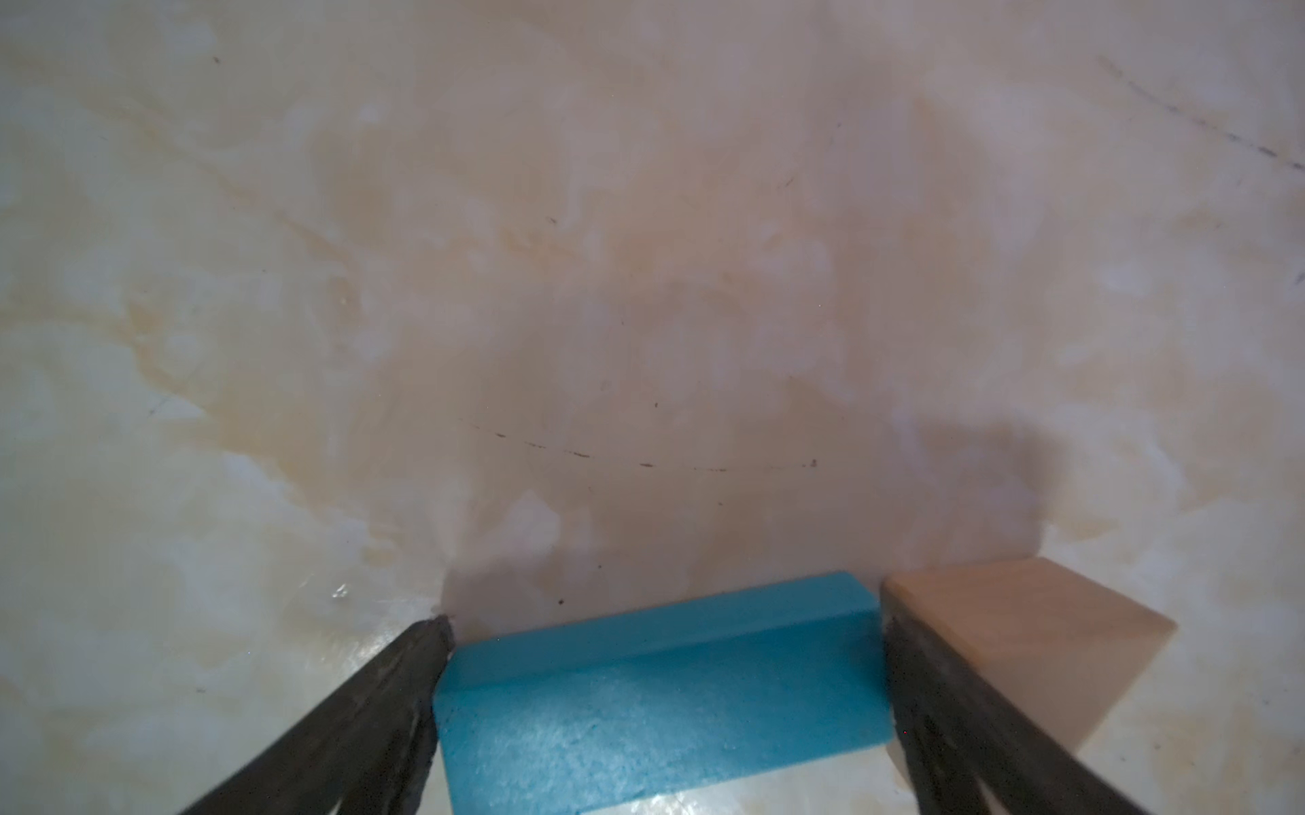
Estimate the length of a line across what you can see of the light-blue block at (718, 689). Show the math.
True size ≈ 8.5 cm
Opposite edges: (441, 744), (882, 658)
Apparent size = √((882 - 441)² + (744 - 658)²) = 449 px
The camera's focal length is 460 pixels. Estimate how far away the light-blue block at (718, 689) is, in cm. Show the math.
Depth = focal length × true size / apparent size = 460 × 8.5 / 449 = 8.7 cm
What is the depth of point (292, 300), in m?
0.089
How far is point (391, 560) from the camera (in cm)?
9.5
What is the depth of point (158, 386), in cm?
8.9
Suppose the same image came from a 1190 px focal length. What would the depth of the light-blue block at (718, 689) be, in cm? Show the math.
Depth = focal length × true size / apparent size = 1190 × 8.5 / 449 = 22.5 cm
